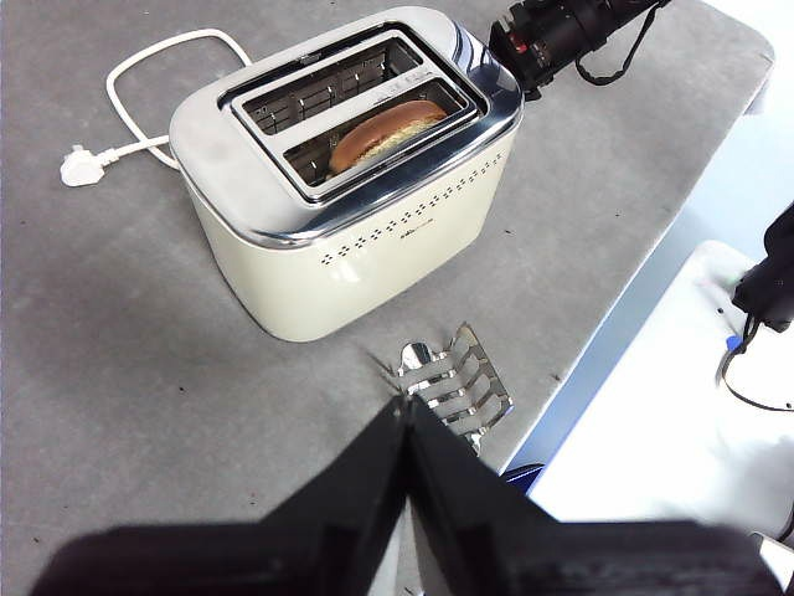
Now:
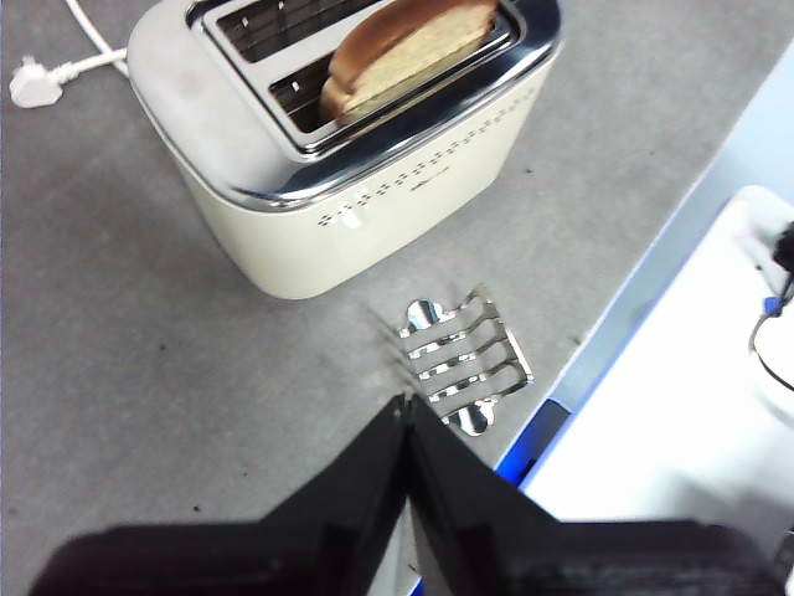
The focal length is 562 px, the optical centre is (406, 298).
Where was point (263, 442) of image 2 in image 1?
[271, 473]
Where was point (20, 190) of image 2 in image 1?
[62, 255]
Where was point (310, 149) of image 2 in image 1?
[315, 199]
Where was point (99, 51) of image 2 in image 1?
[137, 139]
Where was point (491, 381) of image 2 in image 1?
[479, 414]
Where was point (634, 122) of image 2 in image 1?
[600, 189]
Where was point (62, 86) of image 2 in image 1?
[105, 168]
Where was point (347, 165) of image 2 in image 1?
[346, 211]
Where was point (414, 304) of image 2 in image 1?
[408, 347]
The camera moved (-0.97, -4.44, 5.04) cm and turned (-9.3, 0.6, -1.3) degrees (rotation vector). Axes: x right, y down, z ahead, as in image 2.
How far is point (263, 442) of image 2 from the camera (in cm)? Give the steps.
Same point in image 1: (271, 473)
Lens distortion: small
Without the rotation = (271, 473) rotated by (9.3, -0.6, 1.3) degrees = (267, 374)
Parallax in y = 374 - 442 = -68 px
Pixels from centre = 374 - 298 = 76 px
Depth = (focal length * move down - pixels from centre * move ahead) / parallax = (562 * (-4.44) - 76 * 5.04) / (-68) = (-2495.28 - 383.04) / (-68) = -2878.32 / (-68) = 42.3 cm
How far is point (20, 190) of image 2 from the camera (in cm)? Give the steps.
Same point in image 1: (62, 255)
Lens distortion: small
Without the rotation = (62, 255) rotated by (9.3, -0.6, 1.3) degrees = (46, 152)
Parallax in y = 152 - 190 = -38 px
Pixels from centre = 152 - 298 = -146 px
Depth = (focal length * move down - pixels from centre * move ahead) / parallax = (562 * (-4.44) - (-146) * 5.04) / (-38) = (-2495.28 - (-735.84)) / (-38) = -1759.44 / (-38) = 46.3 cm
